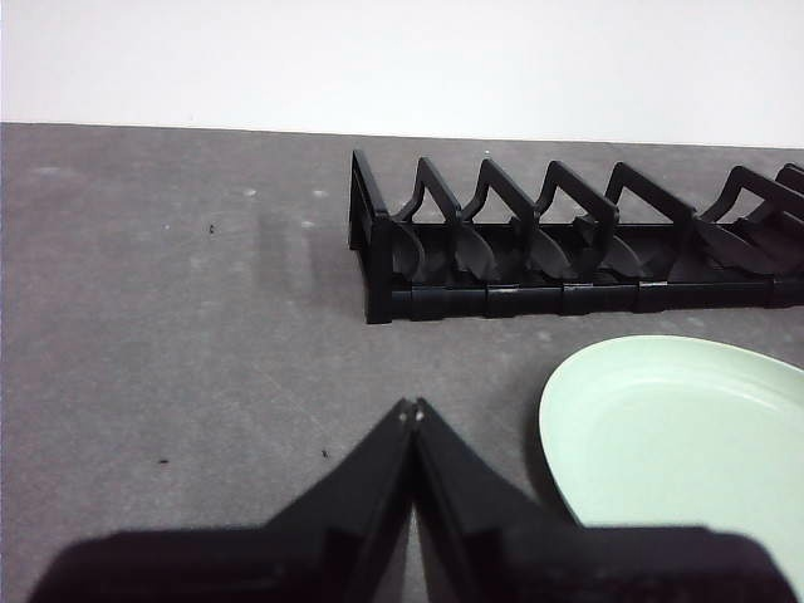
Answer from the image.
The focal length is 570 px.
- How far is the fingertip position from the green plate seen at (679,452)? Measure in m. Just the number.
= 0.218
